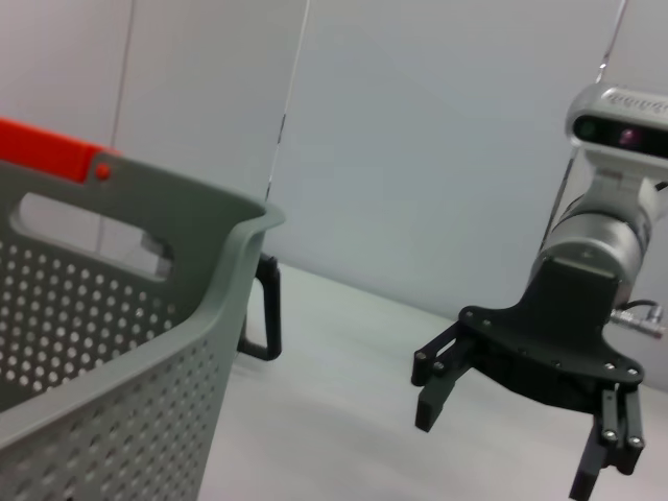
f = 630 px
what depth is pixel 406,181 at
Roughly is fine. 86 centimetres.
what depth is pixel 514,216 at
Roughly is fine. 83 centimetres.
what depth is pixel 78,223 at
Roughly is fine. 54 centimetres.
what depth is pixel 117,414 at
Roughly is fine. 21 centimetres.
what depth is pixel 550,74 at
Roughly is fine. 79 centimetres.
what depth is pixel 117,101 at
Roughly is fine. 54 centimetres.
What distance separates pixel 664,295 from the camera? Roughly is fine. 80 centimetres.
